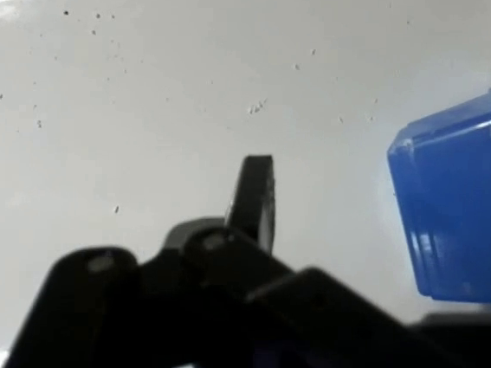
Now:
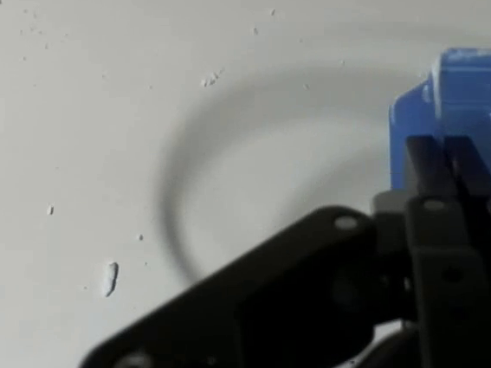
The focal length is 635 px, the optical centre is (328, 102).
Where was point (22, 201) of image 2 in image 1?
[94, 199]
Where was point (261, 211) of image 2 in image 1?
[293, 232]
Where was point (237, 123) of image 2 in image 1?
[276, 148]
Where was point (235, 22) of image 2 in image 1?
[279, 60]
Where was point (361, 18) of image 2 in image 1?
[393, 62]
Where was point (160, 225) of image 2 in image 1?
hidden
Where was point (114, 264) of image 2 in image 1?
hidden
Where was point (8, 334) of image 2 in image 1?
hidden
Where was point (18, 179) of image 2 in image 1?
[93, 180]
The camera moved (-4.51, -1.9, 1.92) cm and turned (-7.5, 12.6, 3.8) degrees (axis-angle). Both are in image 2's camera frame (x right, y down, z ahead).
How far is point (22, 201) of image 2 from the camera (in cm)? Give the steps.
Same point in image 1: (94, 199)
Lens distortion: small
Without the rotation = (94, 199) rotated by (7.5, -12.6, -3.8) degrees = (-72, 143)
Parallax in x = -72 - 22 = -94 px
Pixels from centre = -72 - 328 = -400 px
Depth = (focal length * move right - pixels from centre * move ahead) / parallax = (635 * (-4.51) - (-400) * 1.92) / (-94) = (-2863.85 - (-768)) / (-94) = -2095.85 / (-94) = 22.3 cm
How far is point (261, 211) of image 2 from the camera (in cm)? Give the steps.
Same point in image 1: (293, 232)
Lens distortion: small
Without the rotation = (293, 232) rotated by (7.5, -12.6, -3.8) degrees = (157, 157)
Parallax in x = 157 - 261 = -104 px
Pixels from centre = 157 - 328 = -171 px
Depth = (focal length * move right - pixels from centre * move ahead) / parallax = (635 * (-4.51) - (-171) * 1.92) / (-104) = (-2863.85 - (-328.32)) / (-104) = -2535.53 / (-104) = 24.4 cm
